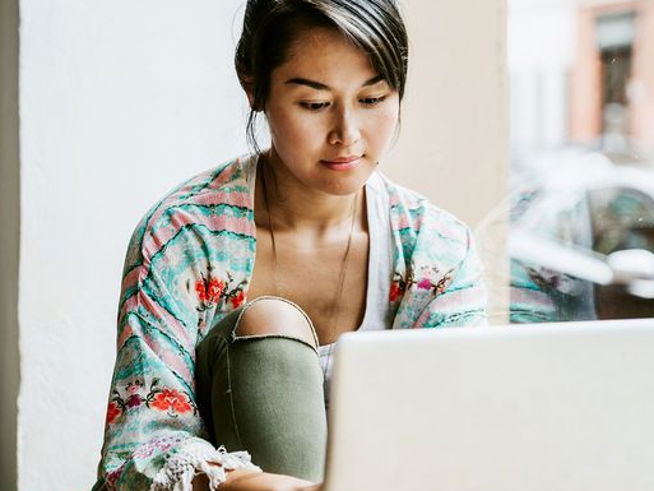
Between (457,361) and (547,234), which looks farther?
(547,234)

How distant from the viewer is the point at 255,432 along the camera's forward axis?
0.98 m

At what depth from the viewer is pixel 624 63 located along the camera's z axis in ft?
9.96

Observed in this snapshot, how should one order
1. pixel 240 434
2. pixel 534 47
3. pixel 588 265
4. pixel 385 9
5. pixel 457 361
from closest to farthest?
pixel 457 361 → pixel 240 434 → pixel 385 9 → pixel 588 265 → pixel 534 47

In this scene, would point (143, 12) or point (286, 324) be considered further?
point (143, 12)

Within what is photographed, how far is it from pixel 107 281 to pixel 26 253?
6.2 inches

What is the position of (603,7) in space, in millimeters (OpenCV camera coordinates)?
(944, -814, 3504)

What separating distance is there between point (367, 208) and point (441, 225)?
10 centimetres

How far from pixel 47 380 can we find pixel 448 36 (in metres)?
0.98

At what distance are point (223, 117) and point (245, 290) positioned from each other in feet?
2.85

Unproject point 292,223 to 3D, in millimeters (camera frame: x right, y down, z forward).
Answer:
(-42, -27, 1296)

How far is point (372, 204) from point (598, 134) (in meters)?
1.43

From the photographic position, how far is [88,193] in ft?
6.42

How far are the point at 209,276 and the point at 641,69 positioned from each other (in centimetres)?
187

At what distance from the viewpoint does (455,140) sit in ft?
6.49

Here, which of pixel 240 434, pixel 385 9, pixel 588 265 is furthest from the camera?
pixel 588 265

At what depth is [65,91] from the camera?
192 cm

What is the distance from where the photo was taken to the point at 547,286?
1.84m

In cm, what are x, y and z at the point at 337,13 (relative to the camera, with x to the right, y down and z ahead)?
(1, -25, 113)

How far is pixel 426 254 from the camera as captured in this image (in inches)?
50.7

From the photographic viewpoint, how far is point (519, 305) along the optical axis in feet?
6.00

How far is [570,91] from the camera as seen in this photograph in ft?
13.6

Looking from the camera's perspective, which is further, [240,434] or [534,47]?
[534,47]
